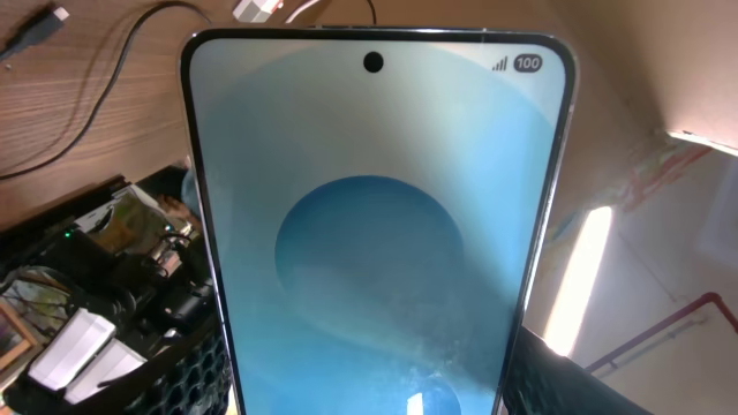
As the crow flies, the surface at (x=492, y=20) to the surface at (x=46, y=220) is 843 mm.
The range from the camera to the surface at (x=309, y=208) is 78 mm.
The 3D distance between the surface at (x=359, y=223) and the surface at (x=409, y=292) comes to 21 mm.
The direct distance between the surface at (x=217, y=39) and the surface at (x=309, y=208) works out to 36 mm.
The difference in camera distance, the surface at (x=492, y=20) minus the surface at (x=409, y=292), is 697 mm.
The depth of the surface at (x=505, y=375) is 92 mm.
